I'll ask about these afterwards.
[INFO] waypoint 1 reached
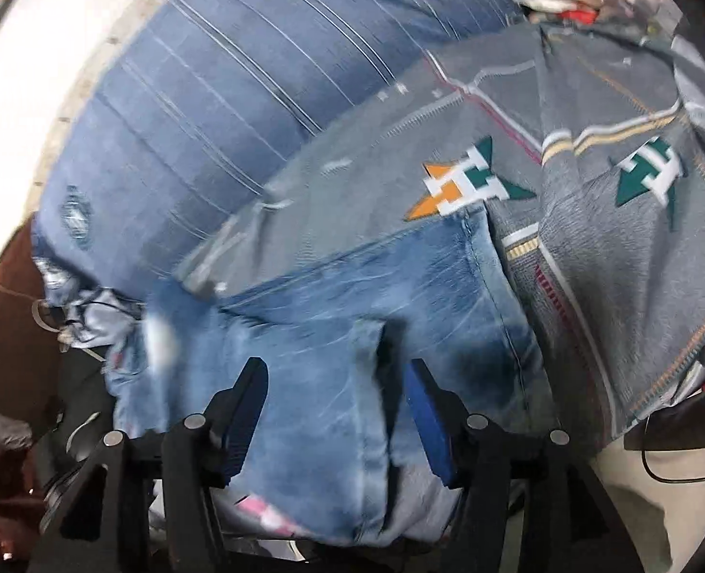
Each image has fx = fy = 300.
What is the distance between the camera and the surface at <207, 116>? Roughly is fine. It's about 396mm away.
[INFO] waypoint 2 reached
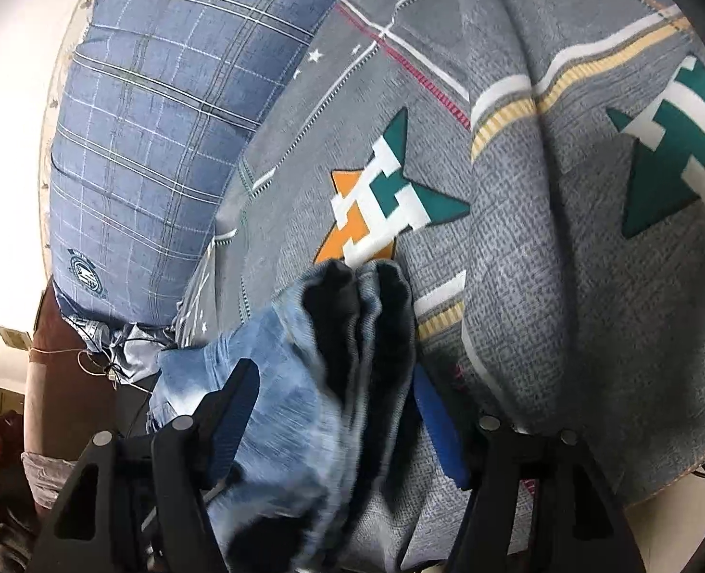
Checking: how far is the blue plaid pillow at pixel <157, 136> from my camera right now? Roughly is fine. Looks like 348mm.
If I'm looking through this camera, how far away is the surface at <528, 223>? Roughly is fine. It's 75mm away.
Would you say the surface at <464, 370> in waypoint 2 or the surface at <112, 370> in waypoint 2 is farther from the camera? Farther: the surface at <112, 370> in waypoint 2
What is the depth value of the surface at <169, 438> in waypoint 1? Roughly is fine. About 62mm from the camera.
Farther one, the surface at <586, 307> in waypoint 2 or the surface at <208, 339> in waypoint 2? It would be the surface at <208, 339> in waypoint 2.
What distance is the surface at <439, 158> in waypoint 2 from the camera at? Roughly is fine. Close to 123mm.
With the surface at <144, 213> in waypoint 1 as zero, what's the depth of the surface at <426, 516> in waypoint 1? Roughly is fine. Depth difference is -349mm.
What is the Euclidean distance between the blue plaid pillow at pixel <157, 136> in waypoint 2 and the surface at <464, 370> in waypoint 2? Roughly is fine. I'd say 501mm.
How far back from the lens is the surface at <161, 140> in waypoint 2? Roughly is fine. Around 354mm.
